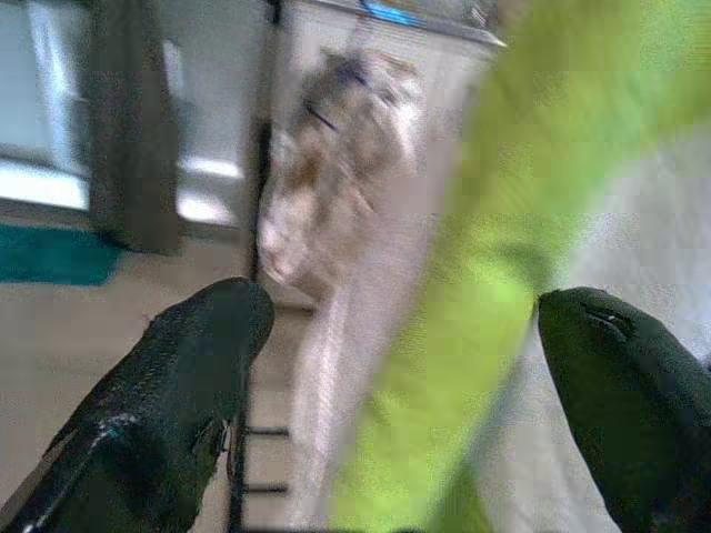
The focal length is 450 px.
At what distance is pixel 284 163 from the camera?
644mm

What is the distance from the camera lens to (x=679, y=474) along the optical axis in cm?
6.2

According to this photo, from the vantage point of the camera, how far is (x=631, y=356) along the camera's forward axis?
7.4 centimetres

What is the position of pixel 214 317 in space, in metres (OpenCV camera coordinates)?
(-0.025, 0.008, 0.079)

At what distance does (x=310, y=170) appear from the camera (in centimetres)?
61.9

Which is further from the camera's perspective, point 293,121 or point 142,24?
point 142,24

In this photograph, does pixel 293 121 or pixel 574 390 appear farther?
pixel 293 121

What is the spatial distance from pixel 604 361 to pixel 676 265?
3.6 centimetres

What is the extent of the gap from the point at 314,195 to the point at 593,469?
573 millimetres

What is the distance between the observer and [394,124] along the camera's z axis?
529mm

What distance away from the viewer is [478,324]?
101 mm

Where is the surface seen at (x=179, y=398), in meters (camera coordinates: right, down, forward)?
(-0.026, 0.018, 0.065)

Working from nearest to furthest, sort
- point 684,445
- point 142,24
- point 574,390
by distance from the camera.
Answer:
point 684,445 < point 574,390 < point 142,24

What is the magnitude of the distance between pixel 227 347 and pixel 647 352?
0.232 feet

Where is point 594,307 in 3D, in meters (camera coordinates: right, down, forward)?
(0.046, 0.007, 0.085)

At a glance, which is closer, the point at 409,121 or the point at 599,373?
the point at 599,373

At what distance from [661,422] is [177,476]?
0.233 ft

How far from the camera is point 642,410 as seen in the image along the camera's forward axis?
2.71 inches

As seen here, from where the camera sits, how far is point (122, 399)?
2.39 inches

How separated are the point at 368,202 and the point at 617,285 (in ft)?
1.592

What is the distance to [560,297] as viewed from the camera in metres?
0.094

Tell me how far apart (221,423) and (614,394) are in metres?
0.066

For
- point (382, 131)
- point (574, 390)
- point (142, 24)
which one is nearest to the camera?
point (574, 390)
